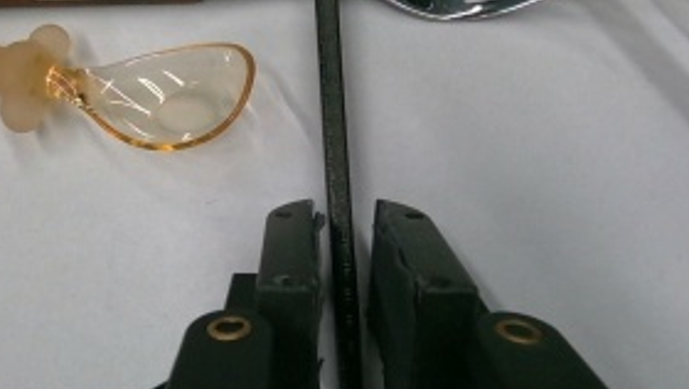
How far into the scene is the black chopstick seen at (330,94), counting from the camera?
12.1 centimetres from the camera.
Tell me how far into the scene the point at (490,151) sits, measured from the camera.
I'd estimate 12.0 centimetres.
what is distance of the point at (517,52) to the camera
Approximately 12.9 centimetres.
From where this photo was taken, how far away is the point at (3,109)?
Roughly 11.1 centimetres from the viewpoint.
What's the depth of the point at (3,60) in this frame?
Maybe 11.1 centimetres.
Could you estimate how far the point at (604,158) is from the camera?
Its depth is about 12.0 centimetres.
